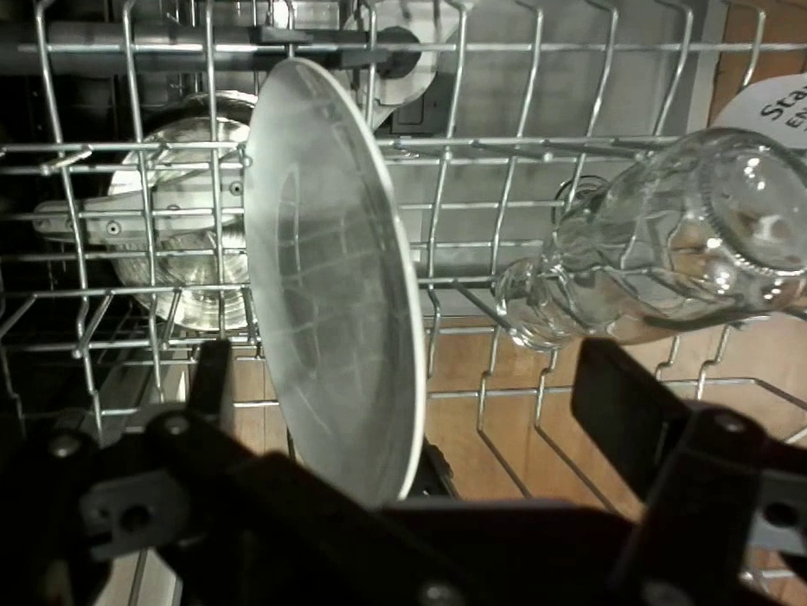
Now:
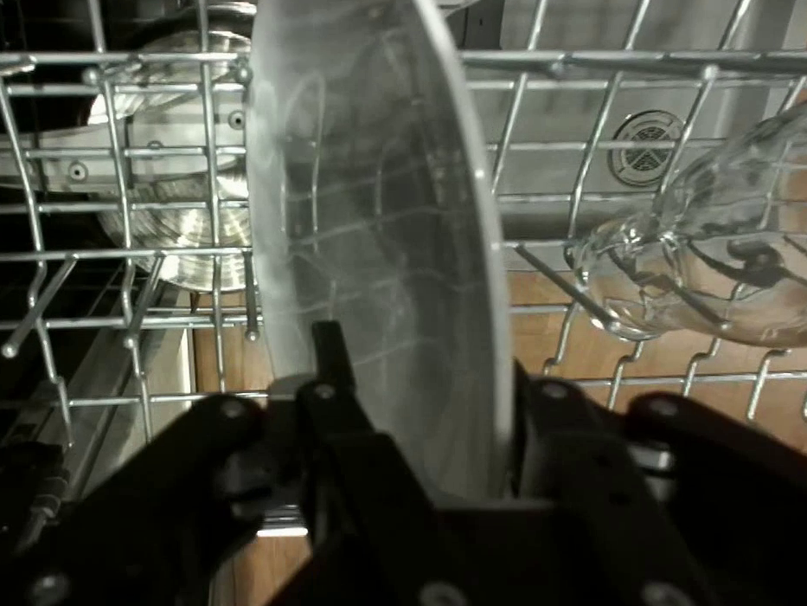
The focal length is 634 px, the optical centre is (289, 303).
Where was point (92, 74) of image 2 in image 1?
[133, 158]
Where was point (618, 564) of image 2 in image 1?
on the gripper
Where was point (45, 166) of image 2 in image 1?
[88, 224]
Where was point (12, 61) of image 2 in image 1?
[75, 149]
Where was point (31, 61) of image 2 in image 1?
[89, 148]
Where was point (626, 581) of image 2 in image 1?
on the gripper
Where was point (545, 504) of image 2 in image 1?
on the gripper
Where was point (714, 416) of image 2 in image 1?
on the gripper
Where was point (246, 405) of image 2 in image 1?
on the gripper
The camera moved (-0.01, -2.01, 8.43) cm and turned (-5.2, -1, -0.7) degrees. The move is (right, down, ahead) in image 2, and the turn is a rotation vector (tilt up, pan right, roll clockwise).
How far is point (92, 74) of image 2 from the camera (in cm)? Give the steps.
Match in image 1: (133, 158)
Lens distortion: small
Corrected for the turn = (133, 158) rotated by (5.2, 1, 0.7) degrees = (143, 95)
Disparity in x = 143 − 92 = 51 px
Pixels from centre = 143 − 289 = -146 px
Depth = (focal length × move right − pixels from centre × move ahead) ÷ disparity = (634 × (-0.01) − (-146) × 8.43) ÷ 51 = (-6.34 − (-1230.78)) ÷ 51 = 1224.44 ÷ 51 = 24.0 cm
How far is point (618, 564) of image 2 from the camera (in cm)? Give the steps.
Match in image 1: it moves with the camera, so can't triangulate
Depth ≈ 7.4 cm
